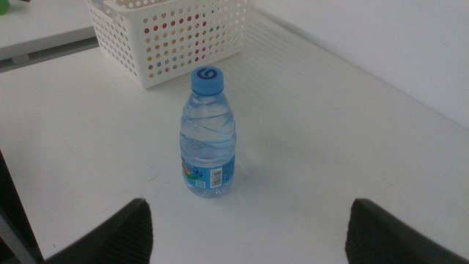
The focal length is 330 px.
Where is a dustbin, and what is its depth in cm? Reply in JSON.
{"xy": [176, 37], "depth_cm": 54.7}
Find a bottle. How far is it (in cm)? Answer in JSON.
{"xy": [207, 136], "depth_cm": 33.4}
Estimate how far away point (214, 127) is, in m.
0.331
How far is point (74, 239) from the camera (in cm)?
36.9
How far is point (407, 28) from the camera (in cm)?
56.0
